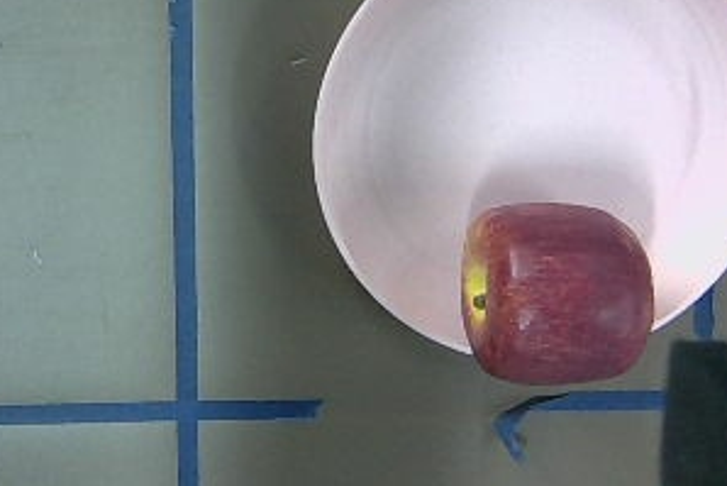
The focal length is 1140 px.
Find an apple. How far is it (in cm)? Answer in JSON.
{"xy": [555, 272], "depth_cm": 43.7}
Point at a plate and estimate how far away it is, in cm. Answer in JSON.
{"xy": [555, 52], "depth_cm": 48.7}
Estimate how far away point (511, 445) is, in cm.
53.0
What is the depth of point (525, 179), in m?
0.498
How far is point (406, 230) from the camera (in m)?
0.497
